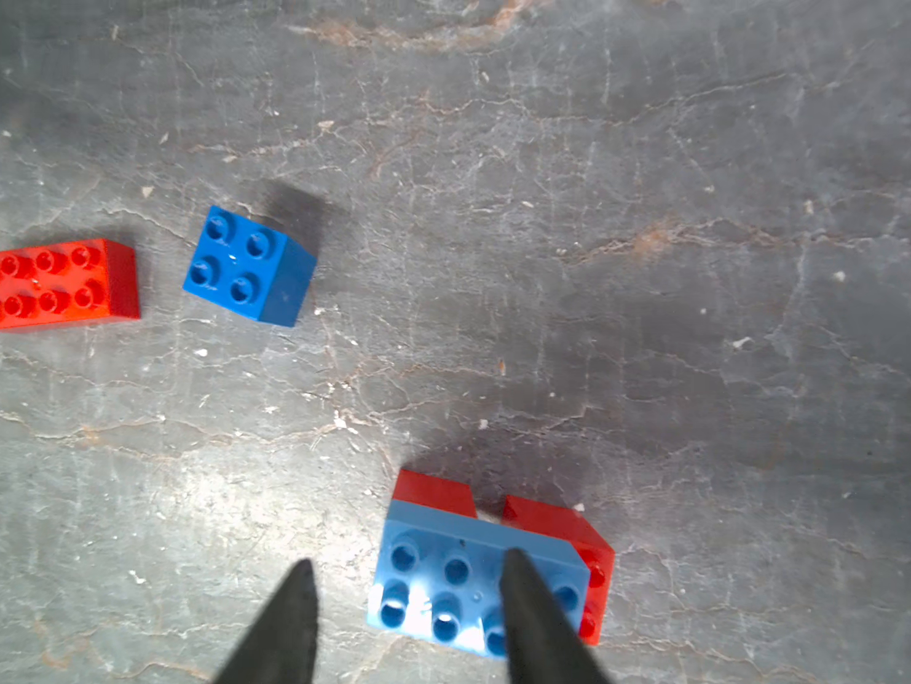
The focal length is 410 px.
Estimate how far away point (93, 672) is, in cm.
19.7
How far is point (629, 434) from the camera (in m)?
0.182
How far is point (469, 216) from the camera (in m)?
0.187
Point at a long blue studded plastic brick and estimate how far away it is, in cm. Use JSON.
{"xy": [441, 557], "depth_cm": 12.6}
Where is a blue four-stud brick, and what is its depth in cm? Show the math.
Pixel: (252, 267)
Endpoints: (234, 312), (267, 228)
Size in the image = √((267 − 234)² + (312 − 228)²) = 90 px
Physical size ≈ 3.1 cm
Depth = focal length × physical size ÷ size in the image = 410 × 3.1 ÷ 90 = 14.1 cm
